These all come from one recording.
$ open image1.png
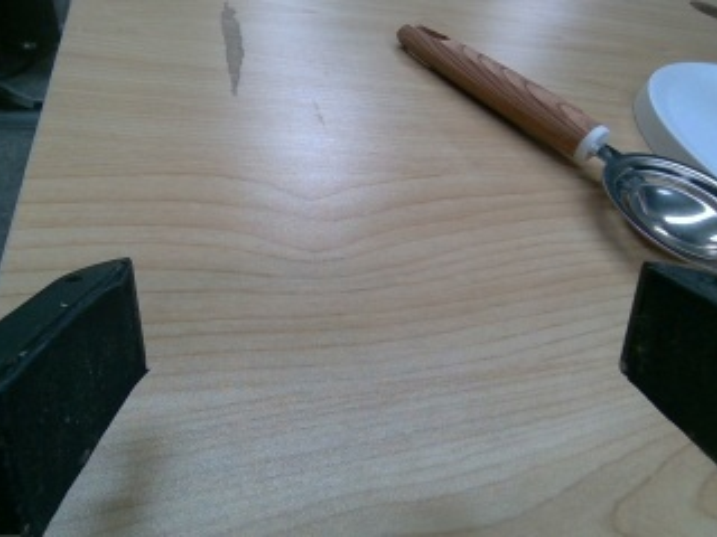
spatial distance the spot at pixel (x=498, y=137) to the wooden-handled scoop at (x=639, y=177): 0.061m
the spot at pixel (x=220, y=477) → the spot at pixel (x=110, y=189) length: 0.099m
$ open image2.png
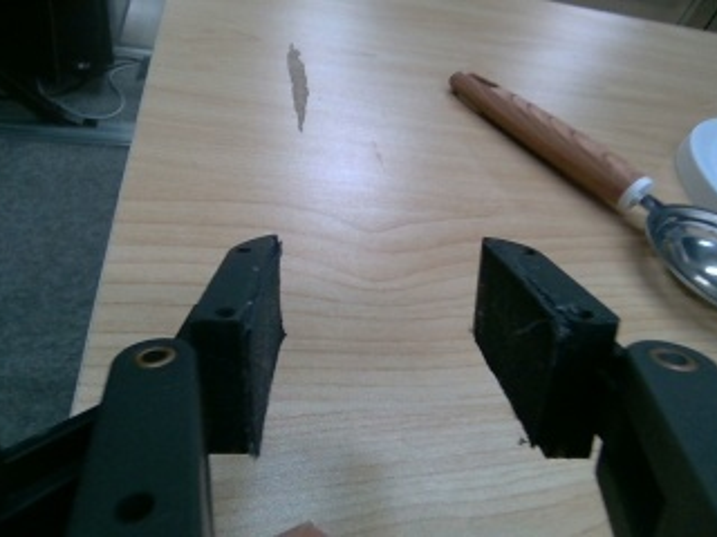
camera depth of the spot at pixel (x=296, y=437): 0.125m
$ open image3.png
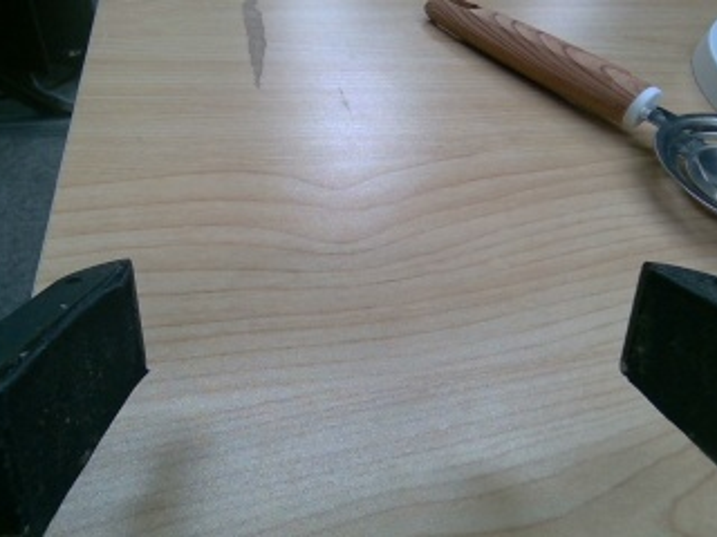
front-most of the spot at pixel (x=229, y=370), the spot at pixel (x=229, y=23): the spot at pixel (x=229, y=370)
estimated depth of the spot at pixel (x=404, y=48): 0.236m
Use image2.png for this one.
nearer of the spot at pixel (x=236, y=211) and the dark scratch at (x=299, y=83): the spot at pixel (x=236, y=211)
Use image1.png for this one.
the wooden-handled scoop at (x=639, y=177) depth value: 0.208m
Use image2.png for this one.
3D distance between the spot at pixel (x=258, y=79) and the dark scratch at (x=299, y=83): 0.021m
